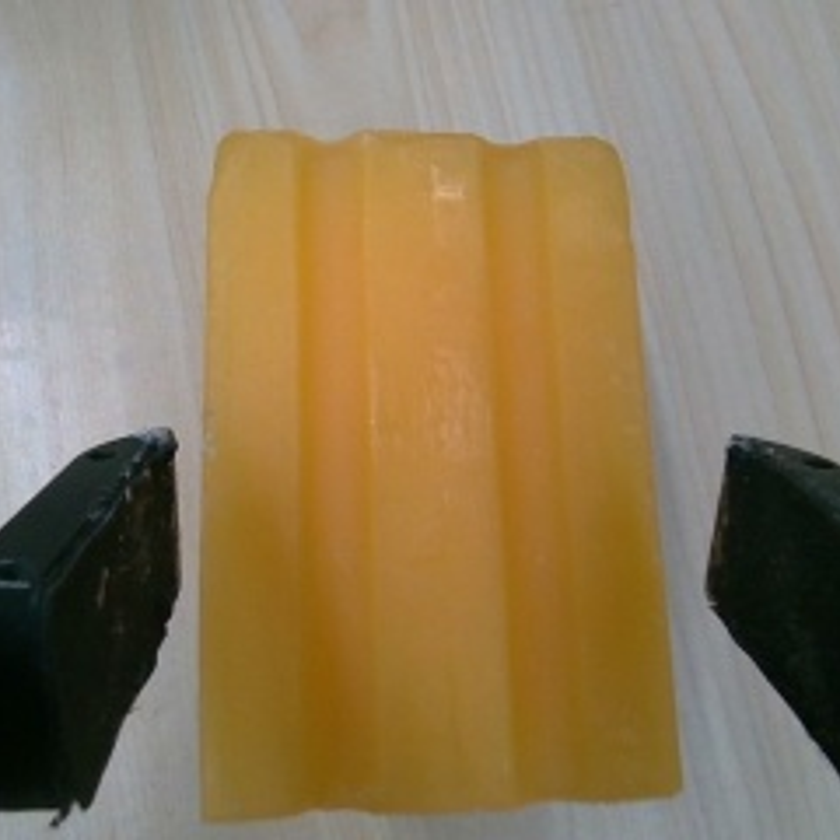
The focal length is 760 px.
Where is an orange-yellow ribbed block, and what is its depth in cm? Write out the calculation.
Pixel: (435, 638)
Endpoints: (203, 477), (647, 462)
Size in the image = √((647 - 203)² + (477 - 462)²) = 444 px
Physical size ≈ 6.9 cm
Depth = focal length × physical size / size in the image = 760 × 6.9 / 444 = 11.8 cm
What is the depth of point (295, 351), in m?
0.120
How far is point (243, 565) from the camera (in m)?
0.113
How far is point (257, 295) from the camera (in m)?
0.121
